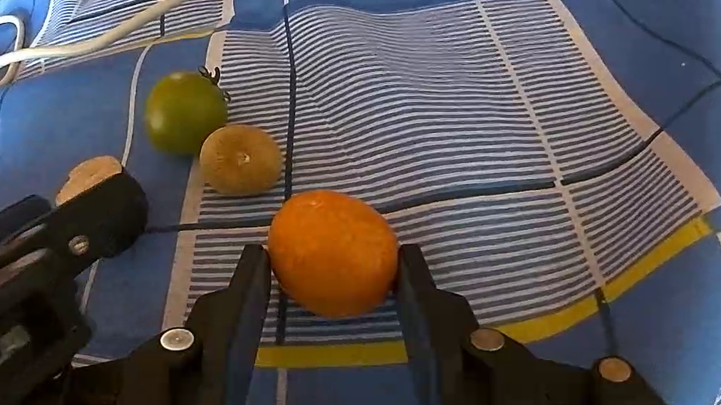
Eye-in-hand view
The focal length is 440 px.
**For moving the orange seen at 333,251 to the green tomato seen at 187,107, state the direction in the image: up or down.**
Up

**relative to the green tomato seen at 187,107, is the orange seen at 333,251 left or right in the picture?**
Right

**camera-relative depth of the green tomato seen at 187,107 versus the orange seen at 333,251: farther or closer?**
Farther

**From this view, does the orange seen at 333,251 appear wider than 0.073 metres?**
No

